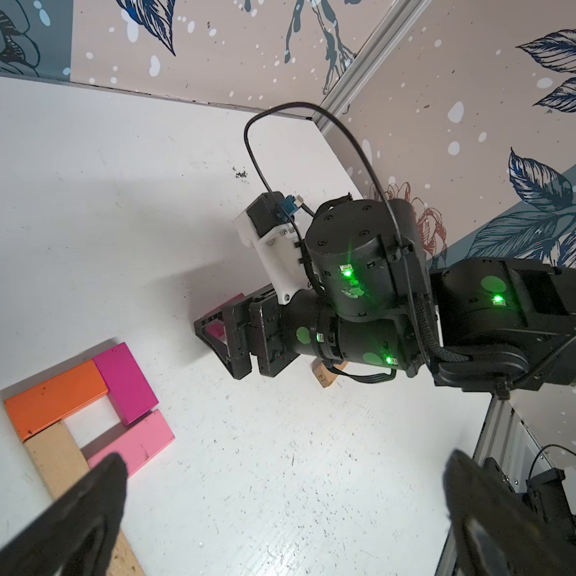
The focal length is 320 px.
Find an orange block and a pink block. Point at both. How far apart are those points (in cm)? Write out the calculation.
Orange block: pixel (63, 394), depth ~ 24.5 cm
Pink block: pixel (143, 440), depth ~ 26.2 cm
Offset in the image plane ~ 6.7 cm
Depth offset = 26.2 - 24.5 = 1.7 cm
Straight-line distance = sqrt(offset in the image plane**2 + depth offset**2) = sqrt(6.7**2 + 1.7**2) = 6.9 cm
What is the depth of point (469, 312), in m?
0.215
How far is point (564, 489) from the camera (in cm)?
38.9
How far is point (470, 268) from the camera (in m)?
0.238
